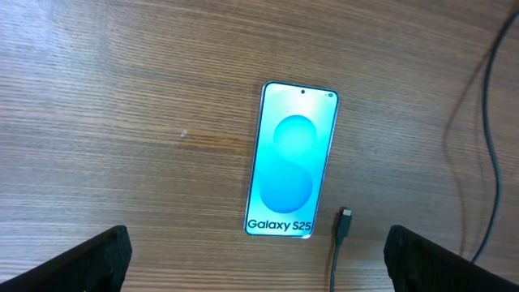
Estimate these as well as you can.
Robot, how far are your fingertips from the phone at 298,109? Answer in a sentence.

Measured at the fingertips, my distance to the phone at 298,109 is 15.8 centimeters.

